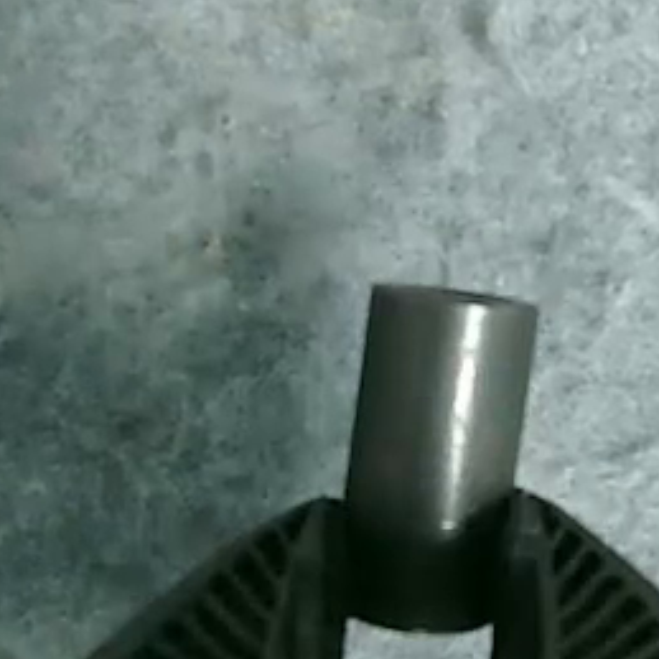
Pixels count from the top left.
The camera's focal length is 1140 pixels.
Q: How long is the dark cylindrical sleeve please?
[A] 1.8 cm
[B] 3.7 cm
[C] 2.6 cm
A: [B]
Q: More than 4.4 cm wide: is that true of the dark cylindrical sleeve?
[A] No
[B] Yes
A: [A]
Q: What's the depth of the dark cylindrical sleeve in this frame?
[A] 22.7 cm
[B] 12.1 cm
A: [B]
